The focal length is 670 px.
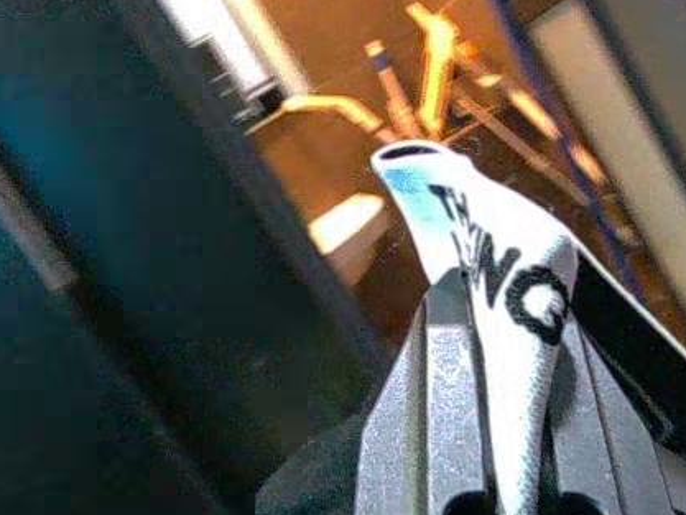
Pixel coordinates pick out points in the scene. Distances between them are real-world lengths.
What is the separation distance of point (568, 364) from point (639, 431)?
1.1 cm

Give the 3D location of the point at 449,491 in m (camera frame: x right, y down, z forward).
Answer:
(0.010, 0.022, 0.065)

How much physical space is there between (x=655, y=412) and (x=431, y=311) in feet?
0.163

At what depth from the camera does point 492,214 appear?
8.1cm

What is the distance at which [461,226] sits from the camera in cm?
9.2

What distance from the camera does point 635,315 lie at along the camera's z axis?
0.336ft

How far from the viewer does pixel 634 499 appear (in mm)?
66

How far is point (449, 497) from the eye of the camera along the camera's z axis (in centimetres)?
6.5

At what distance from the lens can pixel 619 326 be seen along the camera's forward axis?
0.343 ft

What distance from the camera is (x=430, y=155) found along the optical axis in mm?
108

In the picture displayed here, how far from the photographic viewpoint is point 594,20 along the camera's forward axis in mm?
795

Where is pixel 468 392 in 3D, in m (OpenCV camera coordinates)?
(0.014, 0.015, 0.074)

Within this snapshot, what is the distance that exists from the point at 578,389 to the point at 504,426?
0.48 inches

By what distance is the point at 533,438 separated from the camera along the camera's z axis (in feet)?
0.224

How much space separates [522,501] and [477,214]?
34 mm

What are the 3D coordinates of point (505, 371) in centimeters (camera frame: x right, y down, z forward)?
(1.7, 1.2, 7.1)
